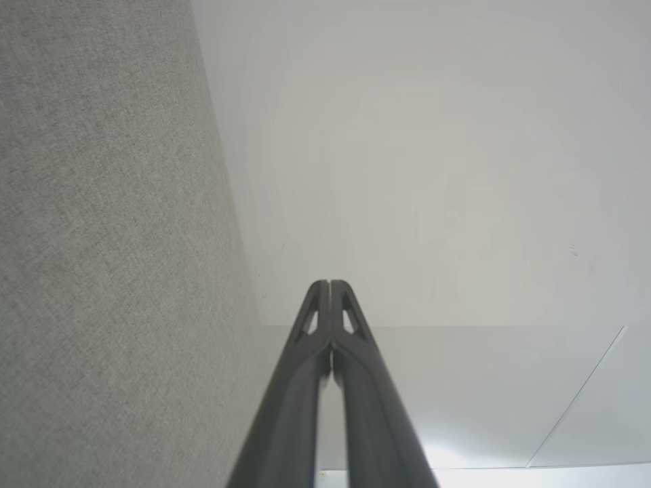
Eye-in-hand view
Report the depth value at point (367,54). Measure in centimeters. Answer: 39.1 centimetres
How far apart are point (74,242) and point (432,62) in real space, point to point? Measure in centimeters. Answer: 39.6 centimetres
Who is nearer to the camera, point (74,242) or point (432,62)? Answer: point (74,242)
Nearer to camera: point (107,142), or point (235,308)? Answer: point (107,142)
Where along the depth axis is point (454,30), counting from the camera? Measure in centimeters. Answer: 37.3 centimetres
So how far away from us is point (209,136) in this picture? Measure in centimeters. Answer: 37.2 centimetres
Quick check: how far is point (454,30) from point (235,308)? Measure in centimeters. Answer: 42.2 centimetres
